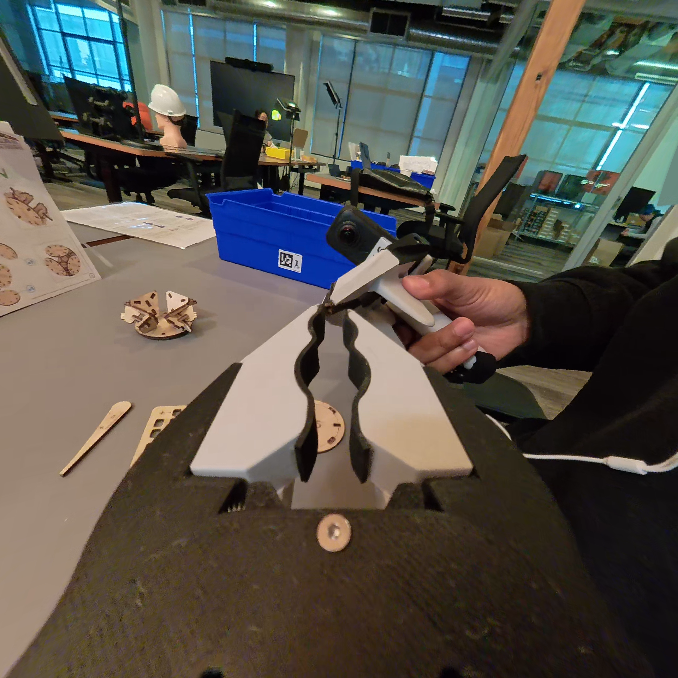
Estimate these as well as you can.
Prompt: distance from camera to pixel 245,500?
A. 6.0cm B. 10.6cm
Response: A. 6.0cm

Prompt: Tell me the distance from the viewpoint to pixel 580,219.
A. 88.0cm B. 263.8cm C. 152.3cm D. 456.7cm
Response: D. 456.7cm

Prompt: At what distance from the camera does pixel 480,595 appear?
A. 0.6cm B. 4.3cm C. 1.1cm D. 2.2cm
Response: B. 4.3cm

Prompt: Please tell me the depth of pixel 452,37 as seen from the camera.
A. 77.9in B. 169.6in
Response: B. 169.6in

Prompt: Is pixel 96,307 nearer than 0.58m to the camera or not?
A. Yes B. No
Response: A. Yes

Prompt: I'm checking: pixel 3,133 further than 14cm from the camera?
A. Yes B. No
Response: A. Yes

